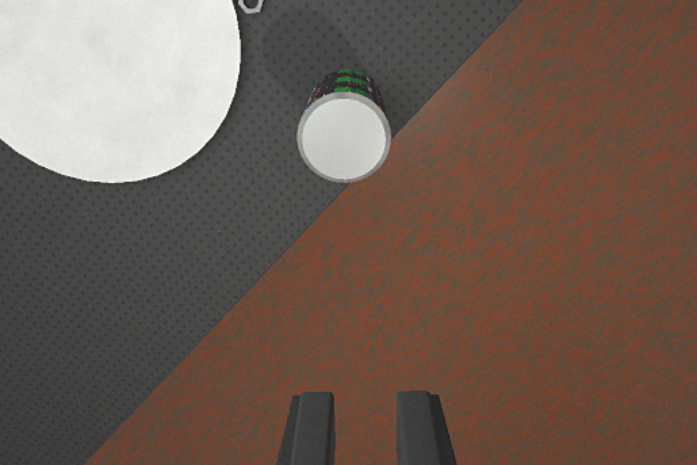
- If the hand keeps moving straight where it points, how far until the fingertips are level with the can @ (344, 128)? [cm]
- About 24.8 centimeters
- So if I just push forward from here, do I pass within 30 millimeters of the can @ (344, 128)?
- Yes
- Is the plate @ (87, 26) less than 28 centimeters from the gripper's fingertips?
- No
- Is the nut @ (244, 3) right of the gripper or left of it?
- Left
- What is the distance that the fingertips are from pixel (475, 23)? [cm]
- About 39.1 centimeters
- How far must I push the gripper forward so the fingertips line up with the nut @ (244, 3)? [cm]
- About 36.1 centimeters
